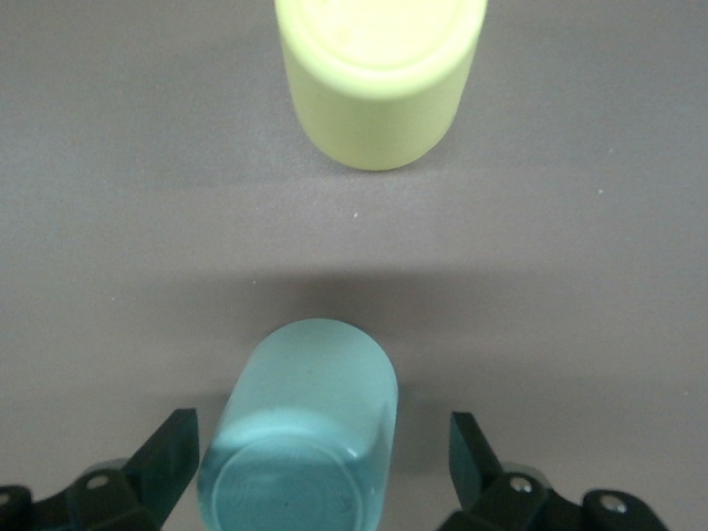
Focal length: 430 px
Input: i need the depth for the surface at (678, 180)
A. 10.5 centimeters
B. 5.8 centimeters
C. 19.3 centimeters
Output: C
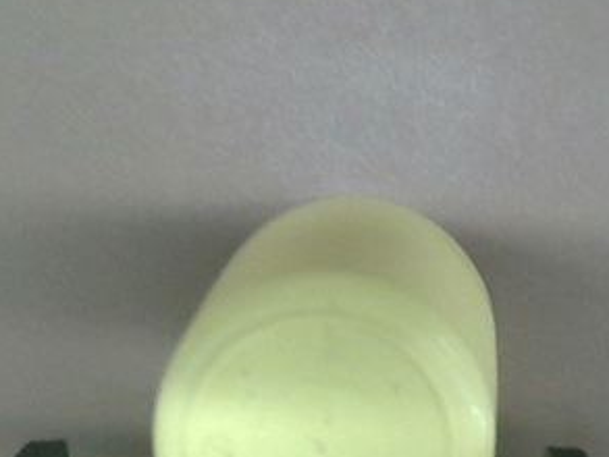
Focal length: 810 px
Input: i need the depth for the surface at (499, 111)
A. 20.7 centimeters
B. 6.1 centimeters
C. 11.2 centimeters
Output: A
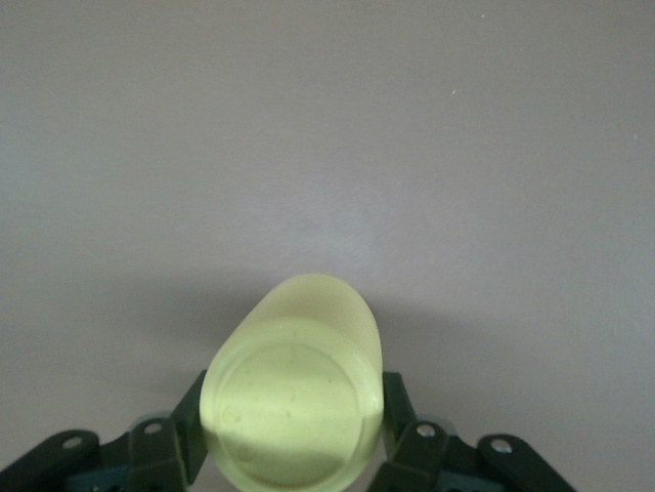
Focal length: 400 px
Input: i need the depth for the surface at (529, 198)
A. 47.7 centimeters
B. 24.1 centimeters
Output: B
